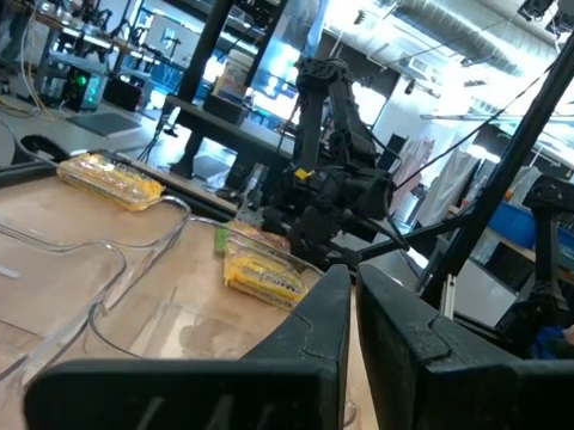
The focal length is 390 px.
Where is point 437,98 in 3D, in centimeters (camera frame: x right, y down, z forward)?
(193.8, -150.3, 484.5)

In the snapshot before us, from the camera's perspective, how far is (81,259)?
1.455 ft

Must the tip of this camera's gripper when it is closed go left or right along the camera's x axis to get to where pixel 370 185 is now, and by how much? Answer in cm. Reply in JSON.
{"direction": "right", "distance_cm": 11.0}

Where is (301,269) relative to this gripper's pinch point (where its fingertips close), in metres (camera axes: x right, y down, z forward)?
(0.007, 0.068, 0.521)

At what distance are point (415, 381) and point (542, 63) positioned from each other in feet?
16.49

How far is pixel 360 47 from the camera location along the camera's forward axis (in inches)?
192.93

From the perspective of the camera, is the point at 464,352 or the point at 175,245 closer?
the point at 464,352

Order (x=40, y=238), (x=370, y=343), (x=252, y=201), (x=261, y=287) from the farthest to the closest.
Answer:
(x=252, y=201), (x=261, y=287), (x=40, y=238), (x=370, y=343)

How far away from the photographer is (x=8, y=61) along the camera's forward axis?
12.876ft

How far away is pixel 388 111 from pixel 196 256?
15.771 feet

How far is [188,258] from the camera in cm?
55.8

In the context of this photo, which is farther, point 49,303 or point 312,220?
point 312,220

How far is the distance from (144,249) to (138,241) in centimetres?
2.2

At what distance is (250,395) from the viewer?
0.114 feet

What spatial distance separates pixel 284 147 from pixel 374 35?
4371 mm

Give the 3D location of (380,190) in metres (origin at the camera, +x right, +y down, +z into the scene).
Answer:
(0.147, -0.038, 0.596)

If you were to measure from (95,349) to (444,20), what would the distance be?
4871 mm

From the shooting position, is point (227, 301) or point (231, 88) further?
point (231, 88)

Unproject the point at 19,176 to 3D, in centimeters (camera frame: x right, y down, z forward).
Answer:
(-36.5, -5.3, 55.7)

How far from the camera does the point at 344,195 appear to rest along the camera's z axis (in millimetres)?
625

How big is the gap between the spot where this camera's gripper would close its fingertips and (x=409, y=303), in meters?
0.03

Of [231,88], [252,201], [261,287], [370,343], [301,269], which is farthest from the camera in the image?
[231,88]

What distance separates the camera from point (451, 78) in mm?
4748

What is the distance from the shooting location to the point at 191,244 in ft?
1.99

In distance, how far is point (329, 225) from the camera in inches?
25.52

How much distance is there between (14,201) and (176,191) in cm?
33.8

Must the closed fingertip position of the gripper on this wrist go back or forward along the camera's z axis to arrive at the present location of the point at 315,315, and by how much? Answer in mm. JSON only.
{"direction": "back", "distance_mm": 36}
